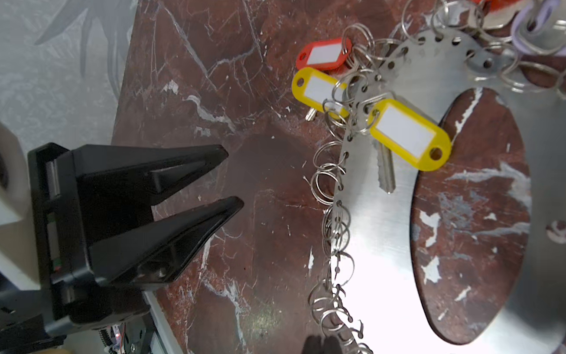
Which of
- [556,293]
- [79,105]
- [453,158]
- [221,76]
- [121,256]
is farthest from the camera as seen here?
[79,105]

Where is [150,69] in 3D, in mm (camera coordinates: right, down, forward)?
(-192, -149, 465)

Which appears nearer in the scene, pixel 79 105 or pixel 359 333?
pixel 359 333

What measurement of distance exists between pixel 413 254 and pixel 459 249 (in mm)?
24

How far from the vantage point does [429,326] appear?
139mm

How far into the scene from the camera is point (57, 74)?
584 millimetres

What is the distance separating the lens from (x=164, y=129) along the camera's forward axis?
410 millimetres

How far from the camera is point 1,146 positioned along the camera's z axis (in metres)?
0.140

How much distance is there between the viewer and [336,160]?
191 mm

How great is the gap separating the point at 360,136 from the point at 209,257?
0.657 feet

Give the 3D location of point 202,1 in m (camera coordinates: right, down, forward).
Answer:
(-0.090, -0.190, 0.355)

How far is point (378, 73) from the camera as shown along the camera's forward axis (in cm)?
17.1

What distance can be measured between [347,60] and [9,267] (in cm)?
20.2

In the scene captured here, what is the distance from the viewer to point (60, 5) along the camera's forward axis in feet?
1.814

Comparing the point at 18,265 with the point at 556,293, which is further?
the point at 18,265

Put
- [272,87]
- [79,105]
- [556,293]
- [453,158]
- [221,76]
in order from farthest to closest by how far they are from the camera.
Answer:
[79,105]
[221,76]
[272,87]
[453,158]
[556,293]

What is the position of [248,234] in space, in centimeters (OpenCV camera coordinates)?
(-2.7, 4.6, 25.6)

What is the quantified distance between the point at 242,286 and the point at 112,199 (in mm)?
119

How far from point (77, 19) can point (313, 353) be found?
68.6cm

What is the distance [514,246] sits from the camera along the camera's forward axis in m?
0.115

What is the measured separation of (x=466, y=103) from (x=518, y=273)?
3.03 inches

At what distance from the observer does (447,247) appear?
0.136 metres

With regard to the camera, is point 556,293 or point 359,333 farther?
point 359,333
